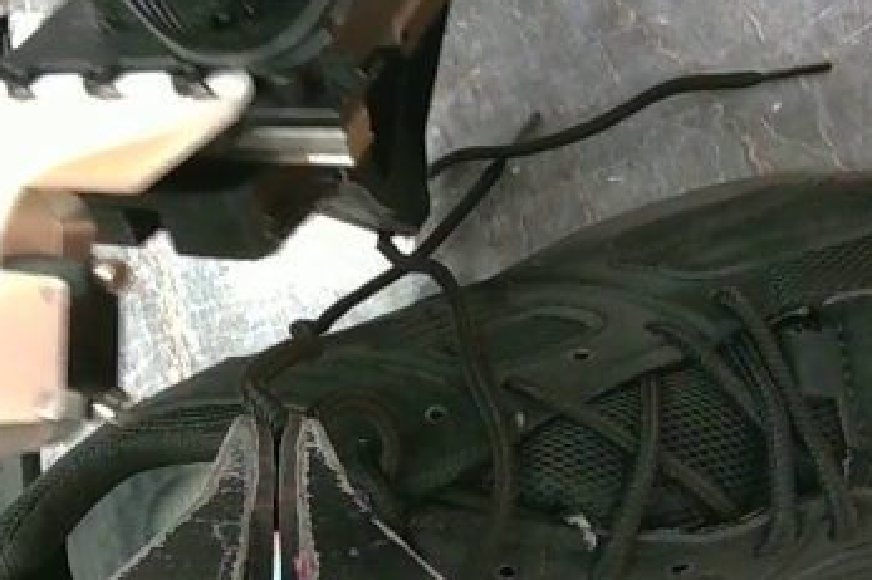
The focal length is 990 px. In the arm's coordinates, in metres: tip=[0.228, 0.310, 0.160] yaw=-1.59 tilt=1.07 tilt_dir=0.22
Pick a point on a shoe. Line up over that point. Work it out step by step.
Shoe: at (782, 392)
Where the gripper would land: (370, 448)
Gap right in the image ≈ 0.073 m
Gap up in the image ≈ 0.009 m
Image right, in the arm's axes = (cos(yaw), sin(yaw)) = (cos(-1.59), sin(-1.59)) = (-0.019, -1.000)
Image up, in the arm's axes = (-sin(yaw), cos(yaw)) = (1.000, -0.019)
Move = gap right × image right + gap up × image up = 0.073 × (-0.019, -1.000) + 0.009 × (1.000, -0.019) = (0.008, -0.073) m
New position = tip + move = (0.228, 0.310) + (0.008, -0.073) = (0.236, 0.237) m
Distance to move = √(0.008² + (-0.073)²) = 0.073 m
Lined up before moving (within 0.02 m)? 0.073 ≥ 0.02, so no
